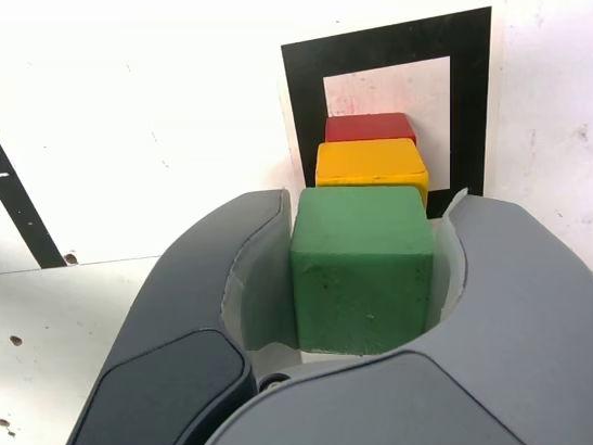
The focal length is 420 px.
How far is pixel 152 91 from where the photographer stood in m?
0.222

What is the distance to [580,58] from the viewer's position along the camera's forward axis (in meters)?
0.203

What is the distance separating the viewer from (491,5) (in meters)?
0.194

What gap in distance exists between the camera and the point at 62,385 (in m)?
0.345

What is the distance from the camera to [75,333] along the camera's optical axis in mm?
313

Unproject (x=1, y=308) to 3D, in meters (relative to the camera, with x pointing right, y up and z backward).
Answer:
(-0.218, -0.064, -0.305)

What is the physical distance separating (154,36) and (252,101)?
0.056 metres

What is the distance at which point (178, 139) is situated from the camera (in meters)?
0.234

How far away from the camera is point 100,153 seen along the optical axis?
0.241 m

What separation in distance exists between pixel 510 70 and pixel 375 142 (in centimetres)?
8.7

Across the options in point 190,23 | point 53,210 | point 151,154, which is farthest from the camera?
point 53,210

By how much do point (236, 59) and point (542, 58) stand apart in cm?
14.7

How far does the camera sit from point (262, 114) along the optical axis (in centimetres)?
22.5

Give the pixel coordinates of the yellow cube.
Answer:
(372, 165)

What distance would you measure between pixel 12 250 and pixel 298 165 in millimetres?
202

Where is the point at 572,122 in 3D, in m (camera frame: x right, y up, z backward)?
(0.141, 0.051, -0.217)

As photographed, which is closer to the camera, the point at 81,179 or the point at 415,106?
the point at 415,106

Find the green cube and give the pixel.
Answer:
(361, 268)

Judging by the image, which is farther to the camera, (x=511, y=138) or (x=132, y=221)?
(x=132, y=221)
